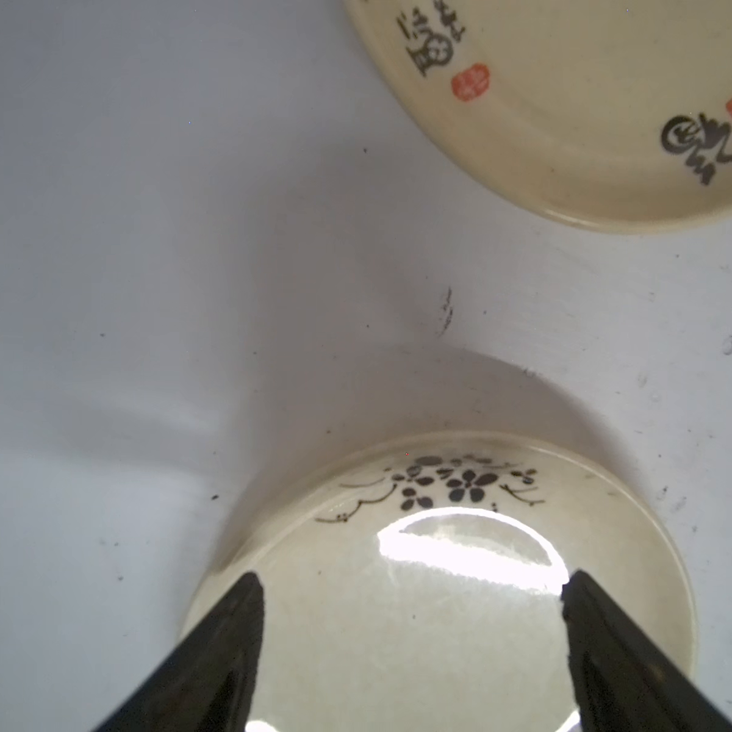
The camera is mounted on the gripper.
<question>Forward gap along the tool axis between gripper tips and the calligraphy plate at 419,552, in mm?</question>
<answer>The calligraphy plate at 419,552 is 26 millimetres ahead.</answer>
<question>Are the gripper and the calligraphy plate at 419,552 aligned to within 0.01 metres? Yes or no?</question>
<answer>No.</answer>
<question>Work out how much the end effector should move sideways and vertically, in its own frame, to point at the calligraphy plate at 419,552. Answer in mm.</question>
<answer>It's 3 millimetres right and 20 millimetres down.</answer>
